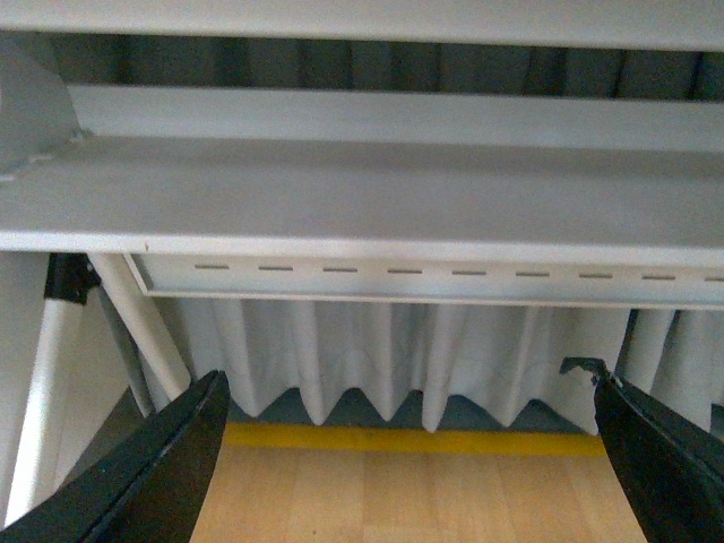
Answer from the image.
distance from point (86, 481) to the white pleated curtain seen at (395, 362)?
26.7 inches

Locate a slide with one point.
I can't tell, because I don't see any slide.

